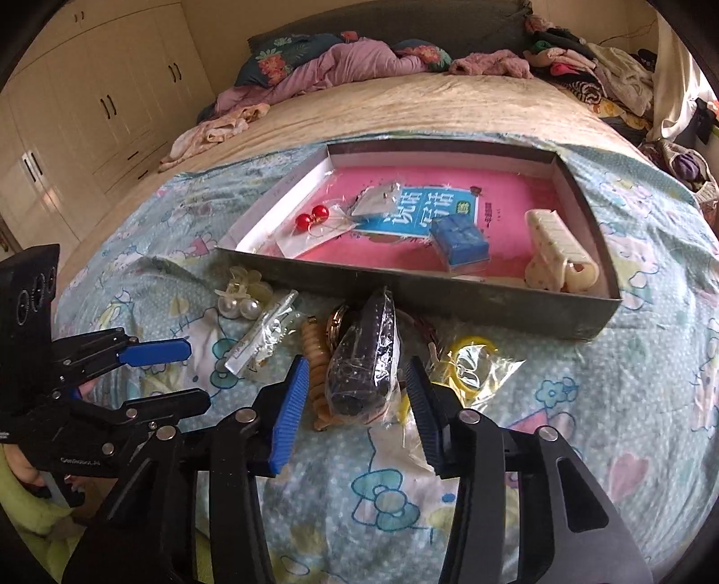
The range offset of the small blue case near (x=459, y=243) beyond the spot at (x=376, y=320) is 23mm.
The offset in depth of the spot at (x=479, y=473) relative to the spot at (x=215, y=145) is -769mm.
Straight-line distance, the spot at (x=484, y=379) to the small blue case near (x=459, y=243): 88mm.
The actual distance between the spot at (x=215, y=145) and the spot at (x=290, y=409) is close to 1073mm.
